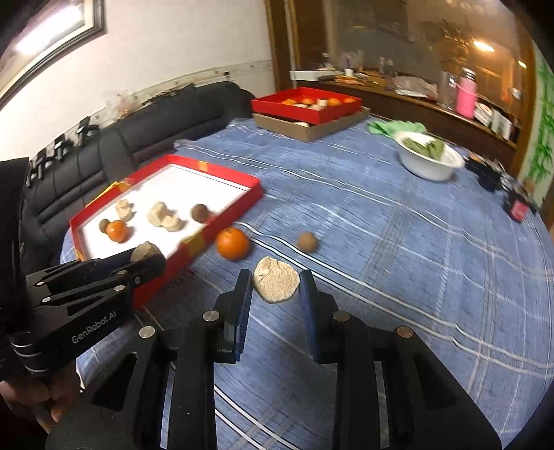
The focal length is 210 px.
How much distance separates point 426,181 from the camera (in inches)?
12.00

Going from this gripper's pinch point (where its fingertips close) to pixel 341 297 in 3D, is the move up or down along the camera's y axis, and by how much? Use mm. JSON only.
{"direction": "down", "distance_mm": 30}

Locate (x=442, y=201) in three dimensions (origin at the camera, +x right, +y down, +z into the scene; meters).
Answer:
(0.272, -0.040, 0.264)

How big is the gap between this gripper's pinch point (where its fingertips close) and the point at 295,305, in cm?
6.6

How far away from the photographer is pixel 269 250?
0.233m

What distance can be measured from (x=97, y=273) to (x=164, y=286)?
0.276ft

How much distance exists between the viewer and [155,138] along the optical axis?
1032 millimetres

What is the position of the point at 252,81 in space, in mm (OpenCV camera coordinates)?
(-166, -1118, 1377)

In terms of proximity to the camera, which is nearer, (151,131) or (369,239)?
(369,239)

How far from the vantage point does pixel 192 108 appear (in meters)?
1.096

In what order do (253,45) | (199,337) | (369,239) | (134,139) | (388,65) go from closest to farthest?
(199,337) < (369,239) < (388,65) < (134,139) < (253,45)

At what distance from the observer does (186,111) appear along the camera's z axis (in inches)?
42.62

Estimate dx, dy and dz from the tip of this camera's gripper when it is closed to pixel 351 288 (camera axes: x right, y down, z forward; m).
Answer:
(0.073, 0.023, 0.058)

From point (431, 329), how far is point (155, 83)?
165.4cm

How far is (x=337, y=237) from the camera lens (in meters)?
0.236

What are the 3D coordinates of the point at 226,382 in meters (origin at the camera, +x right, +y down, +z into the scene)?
(-0.037, 0.124, 0.131)

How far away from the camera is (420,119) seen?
1.920 ft

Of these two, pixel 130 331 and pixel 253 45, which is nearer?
pixel 130 331

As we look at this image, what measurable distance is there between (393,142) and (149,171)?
572 mm

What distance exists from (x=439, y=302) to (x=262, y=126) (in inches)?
21.80

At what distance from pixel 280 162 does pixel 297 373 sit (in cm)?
33.5

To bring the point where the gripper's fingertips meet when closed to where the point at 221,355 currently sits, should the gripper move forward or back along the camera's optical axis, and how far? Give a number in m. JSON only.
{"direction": "back", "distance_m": 0.066}

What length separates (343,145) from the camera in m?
0.424

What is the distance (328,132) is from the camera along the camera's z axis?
47.1 centimetres

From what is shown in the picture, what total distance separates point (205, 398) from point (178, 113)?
4.499ft

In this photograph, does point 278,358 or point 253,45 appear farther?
point 253,45

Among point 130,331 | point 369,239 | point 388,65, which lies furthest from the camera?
point 388,65
